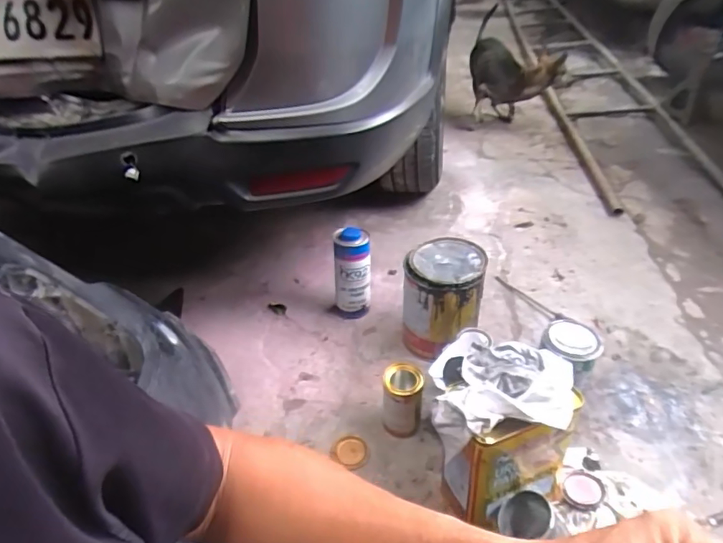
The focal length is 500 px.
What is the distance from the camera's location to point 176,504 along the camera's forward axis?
0.300 meters

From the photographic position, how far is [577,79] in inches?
89.91

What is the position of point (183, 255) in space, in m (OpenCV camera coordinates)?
(-0.400, -0.036, 1.108)

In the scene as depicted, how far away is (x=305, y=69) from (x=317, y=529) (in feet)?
3.023

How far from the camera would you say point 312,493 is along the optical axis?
0.340 metres

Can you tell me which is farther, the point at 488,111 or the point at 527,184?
the point at 488,111

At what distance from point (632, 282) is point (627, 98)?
128.8 cm

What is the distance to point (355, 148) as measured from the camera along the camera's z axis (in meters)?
0.862

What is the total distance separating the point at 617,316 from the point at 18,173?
49.01 inches

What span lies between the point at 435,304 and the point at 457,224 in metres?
0.571

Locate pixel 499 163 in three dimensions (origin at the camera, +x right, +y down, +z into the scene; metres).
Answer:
(0.475, -0.373, 1.716)

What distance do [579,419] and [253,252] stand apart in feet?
2.985

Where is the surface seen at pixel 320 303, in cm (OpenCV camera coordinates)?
(-10.2, 7.9, 121.2)

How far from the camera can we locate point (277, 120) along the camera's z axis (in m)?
0.825

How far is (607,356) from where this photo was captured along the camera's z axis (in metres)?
1.033

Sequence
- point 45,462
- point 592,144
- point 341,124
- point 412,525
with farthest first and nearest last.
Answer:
point 592,144 → point 341,124 → point 412,525 → point 45,462

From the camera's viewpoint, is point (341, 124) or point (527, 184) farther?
point (527, 184)

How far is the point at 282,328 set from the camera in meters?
1.175

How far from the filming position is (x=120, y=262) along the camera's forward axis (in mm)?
1138

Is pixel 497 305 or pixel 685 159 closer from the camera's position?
pixel 497 305

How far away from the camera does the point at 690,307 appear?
116.0 centimetres

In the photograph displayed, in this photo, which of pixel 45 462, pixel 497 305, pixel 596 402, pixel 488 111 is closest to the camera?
pixel 45 462

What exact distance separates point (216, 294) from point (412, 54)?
726mm
